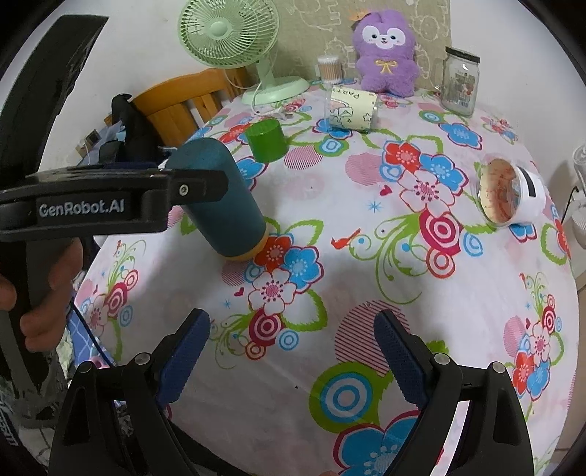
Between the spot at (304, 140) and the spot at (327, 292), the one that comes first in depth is the spot at (327, 292).
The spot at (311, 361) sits 0.152 m from the camera.
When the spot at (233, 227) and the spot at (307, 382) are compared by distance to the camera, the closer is the spot at (307, 382).
